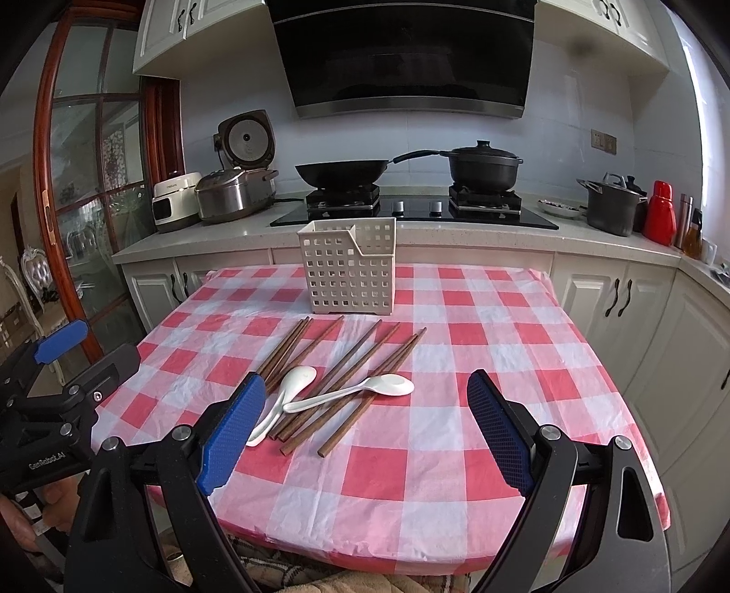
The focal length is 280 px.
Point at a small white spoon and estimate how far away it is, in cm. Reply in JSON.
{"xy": [386, 383], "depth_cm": 31.0}
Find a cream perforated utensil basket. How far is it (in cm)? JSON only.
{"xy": [348, 256], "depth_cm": 42.8}
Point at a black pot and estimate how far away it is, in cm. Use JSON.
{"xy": [480, 167], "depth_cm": 71.0}
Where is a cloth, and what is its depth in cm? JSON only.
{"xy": [411, 495], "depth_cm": 20.6}
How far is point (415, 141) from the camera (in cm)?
102.3
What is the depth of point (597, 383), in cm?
27.8
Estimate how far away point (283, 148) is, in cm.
109.9
